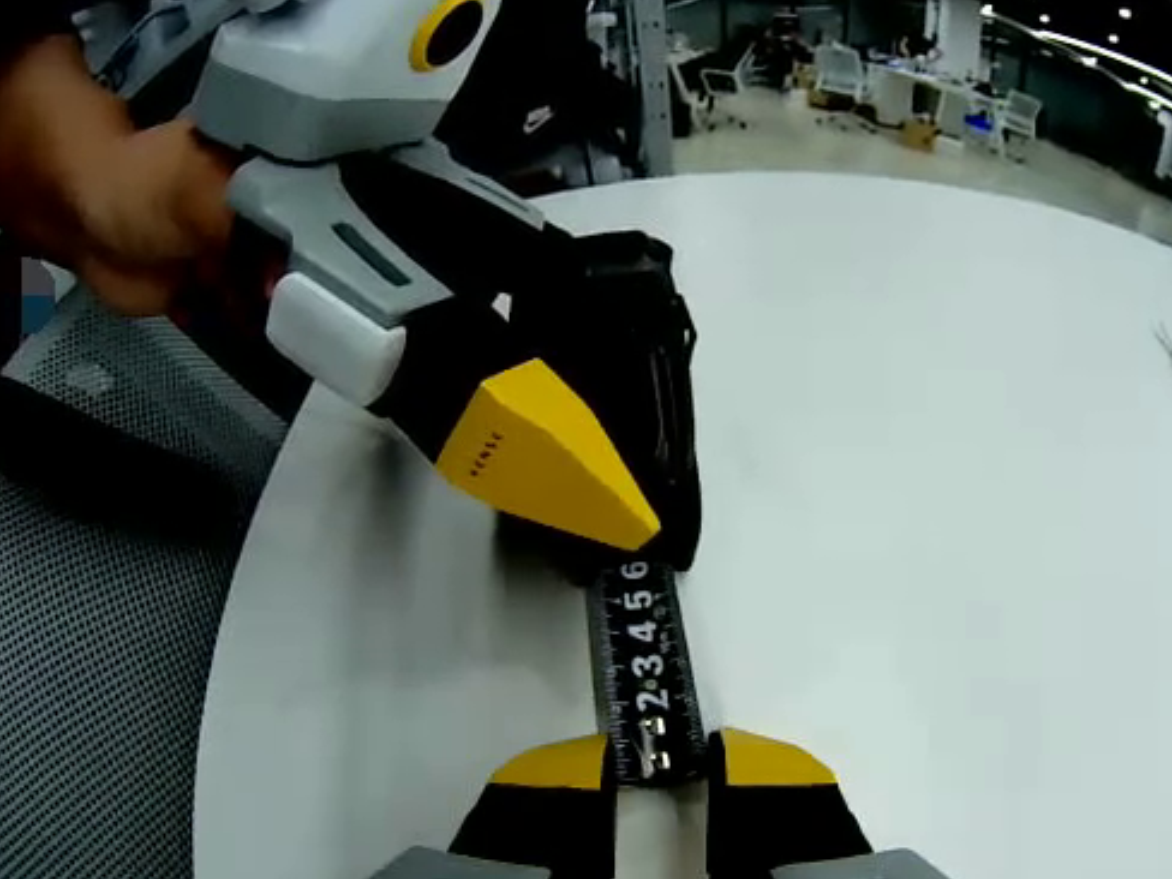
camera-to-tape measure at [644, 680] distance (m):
0.12
